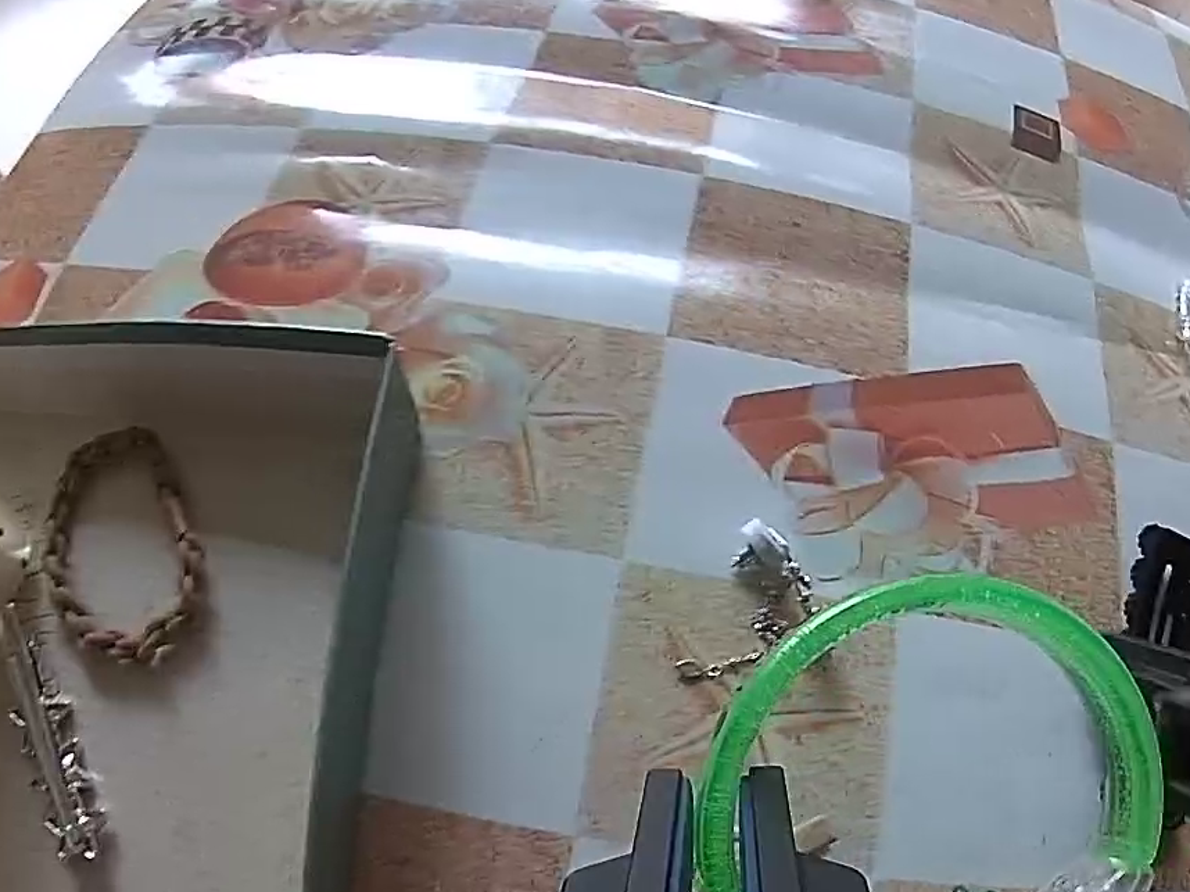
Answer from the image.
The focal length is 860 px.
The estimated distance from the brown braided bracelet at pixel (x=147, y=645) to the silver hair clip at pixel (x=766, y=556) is 14.4 cm.
